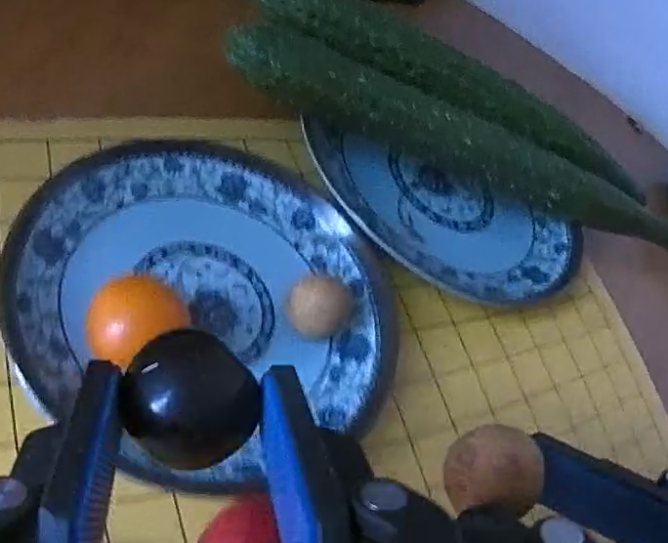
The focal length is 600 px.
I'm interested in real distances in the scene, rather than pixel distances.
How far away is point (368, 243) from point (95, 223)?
0.370ft

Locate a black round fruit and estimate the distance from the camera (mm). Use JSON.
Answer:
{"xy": [185, 409], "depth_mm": 109}

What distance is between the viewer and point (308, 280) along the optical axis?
0.221 metres

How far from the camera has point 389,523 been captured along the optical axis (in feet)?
0.260

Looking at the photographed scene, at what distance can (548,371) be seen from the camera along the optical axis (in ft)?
0.930

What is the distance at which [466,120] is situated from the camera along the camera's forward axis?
0.934ft

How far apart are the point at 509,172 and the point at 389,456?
152 millimetres

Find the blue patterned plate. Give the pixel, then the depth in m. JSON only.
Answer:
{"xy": [62, 243], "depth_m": 0.204}

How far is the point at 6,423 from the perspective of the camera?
0.166 meters

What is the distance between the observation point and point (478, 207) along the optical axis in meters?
0.325

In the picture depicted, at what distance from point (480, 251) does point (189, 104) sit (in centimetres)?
16.6

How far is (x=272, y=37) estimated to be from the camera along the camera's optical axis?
0.252 metres

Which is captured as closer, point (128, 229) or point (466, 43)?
point (128, 229)

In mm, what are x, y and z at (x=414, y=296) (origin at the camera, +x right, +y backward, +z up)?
(37, -273, -11)

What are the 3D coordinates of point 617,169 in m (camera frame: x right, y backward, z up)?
(0.178, -0.336, 0.057)

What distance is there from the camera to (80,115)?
0.842ft

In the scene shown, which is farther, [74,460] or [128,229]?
[128,229]

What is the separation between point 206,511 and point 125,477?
3.2 cm

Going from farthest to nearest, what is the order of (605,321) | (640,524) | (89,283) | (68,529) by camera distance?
(605,321), (89,283), (640,524), (68,529)
